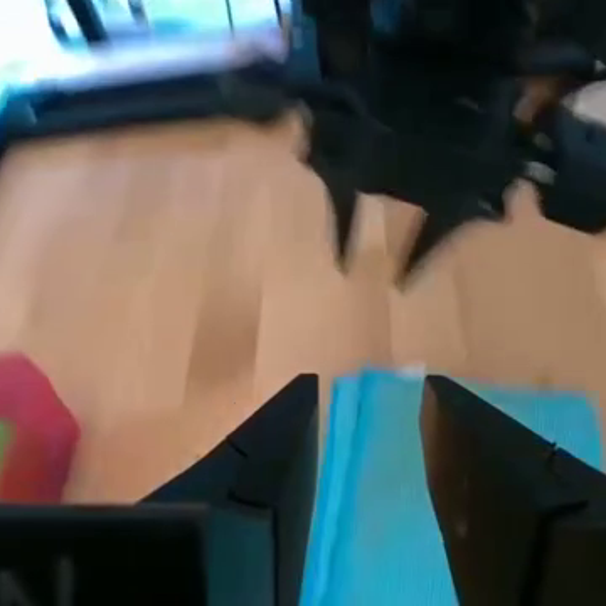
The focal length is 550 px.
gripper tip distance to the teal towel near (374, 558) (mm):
210
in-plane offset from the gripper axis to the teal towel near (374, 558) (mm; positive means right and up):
(17, -166)
